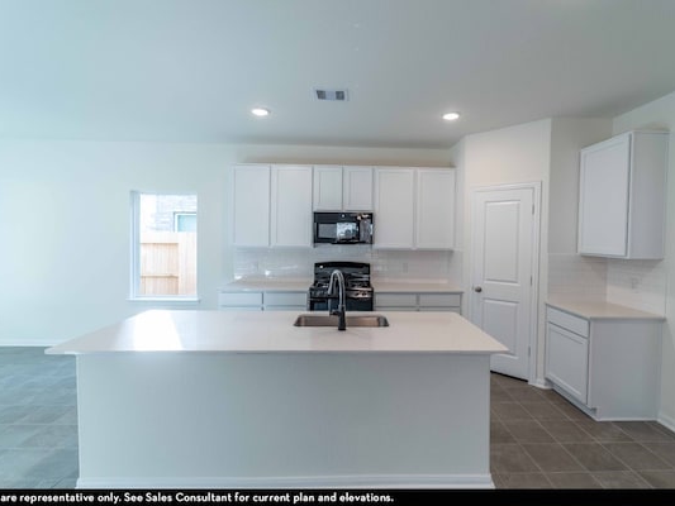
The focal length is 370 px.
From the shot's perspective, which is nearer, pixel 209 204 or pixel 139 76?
pixel 139 76

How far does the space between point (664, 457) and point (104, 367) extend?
3.48 m

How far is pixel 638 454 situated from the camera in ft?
7.73

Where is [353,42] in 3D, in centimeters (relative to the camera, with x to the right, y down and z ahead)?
(10, -121, 214)

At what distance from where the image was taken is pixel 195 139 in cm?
453

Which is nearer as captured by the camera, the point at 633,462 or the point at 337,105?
the point at 633,462

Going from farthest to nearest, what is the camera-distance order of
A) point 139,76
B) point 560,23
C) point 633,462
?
point 139,76
point 633,462
point 560,23

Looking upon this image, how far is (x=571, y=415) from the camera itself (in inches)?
115

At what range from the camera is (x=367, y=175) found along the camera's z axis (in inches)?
171

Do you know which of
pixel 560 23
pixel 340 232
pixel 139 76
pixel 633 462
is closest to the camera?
pixel 560 23

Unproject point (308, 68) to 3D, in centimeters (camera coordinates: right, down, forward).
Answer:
(-19, -124, 253)

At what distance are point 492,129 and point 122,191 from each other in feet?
14.4

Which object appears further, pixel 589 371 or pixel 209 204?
pixel 209 204

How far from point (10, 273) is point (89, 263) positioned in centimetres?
94

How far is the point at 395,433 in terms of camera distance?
2.06m

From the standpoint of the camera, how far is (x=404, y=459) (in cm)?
205

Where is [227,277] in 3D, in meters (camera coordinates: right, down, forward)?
(-1.37, 0.31, 4.77)

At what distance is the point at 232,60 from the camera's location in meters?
2.43

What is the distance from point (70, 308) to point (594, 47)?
5.83 metres

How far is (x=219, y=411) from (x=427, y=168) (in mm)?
3380

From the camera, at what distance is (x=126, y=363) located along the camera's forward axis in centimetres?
208

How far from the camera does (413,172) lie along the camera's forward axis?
434 cm

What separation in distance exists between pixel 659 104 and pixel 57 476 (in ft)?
16.2
